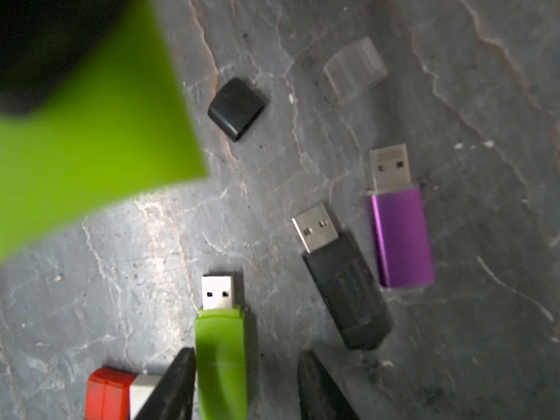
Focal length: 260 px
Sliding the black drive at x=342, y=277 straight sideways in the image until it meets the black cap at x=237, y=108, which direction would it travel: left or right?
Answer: left
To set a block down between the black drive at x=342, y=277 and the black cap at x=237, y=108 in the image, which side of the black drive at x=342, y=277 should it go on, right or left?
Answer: left
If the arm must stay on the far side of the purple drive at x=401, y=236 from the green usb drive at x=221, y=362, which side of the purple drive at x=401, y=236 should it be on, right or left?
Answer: right
